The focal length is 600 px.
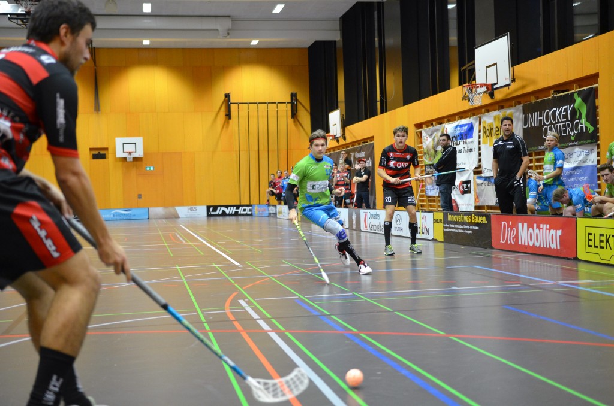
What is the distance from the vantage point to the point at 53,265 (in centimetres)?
218

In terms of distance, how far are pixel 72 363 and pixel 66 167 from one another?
732 millimetres

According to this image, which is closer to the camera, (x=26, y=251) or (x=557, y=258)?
(x=26, y=251)

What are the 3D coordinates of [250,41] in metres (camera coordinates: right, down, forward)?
(-2.72, -7.88, 29.33)

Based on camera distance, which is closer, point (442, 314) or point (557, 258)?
point (442, 314)

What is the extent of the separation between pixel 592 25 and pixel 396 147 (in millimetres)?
4987

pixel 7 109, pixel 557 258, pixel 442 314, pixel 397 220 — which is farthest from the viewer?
pixel 397 220

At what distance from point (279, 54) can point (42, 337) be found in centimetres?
3029

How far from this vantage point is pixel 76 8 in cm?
229

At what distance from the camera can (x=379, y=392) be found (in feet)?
9.78

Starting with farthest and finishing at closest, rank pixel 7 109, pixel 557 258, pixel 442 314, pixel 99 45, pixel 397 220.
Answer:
pixel 99 45, pixel 397 220, pixel 557 258, pixel 442 314, pixel 7 109

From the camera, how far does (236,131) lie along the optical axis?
30.9 metres

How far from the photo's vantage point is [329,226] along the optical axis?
24.9 feet

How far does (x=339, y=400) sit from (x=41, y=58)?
1.96 metres

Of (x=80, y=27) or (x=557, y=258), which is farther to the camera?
(x=557, y=258)

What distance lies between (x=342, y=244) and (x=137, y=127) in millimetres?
24429

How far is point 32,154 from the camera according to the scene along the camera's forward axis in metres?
28.5

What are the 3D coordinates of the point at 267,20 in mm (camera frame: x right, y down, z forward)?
(-1770, -8229, 27203)

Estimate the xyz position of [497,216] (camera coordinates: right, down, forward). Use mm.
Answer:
(3147, 222, 9945)

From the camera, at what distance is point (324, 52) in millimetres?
29203

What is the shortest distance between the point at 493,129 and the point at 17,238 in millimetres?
13195

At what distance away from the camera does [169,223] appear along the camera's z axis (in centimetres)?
2350

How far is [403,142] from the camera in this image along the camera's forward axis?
927cm
